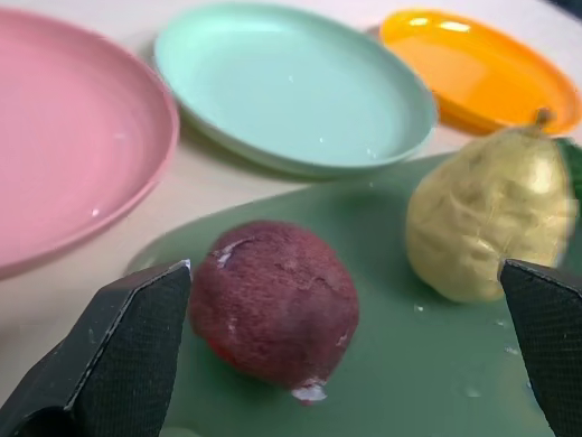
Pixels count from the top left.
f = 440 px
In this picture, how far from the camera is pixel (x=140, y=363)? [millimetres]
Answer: 73 mm
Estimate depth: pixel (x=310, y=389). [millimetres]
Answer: 148 mm
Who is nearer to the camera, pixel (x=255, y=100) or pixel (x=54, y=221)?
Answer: pixel (x=54, y=221)
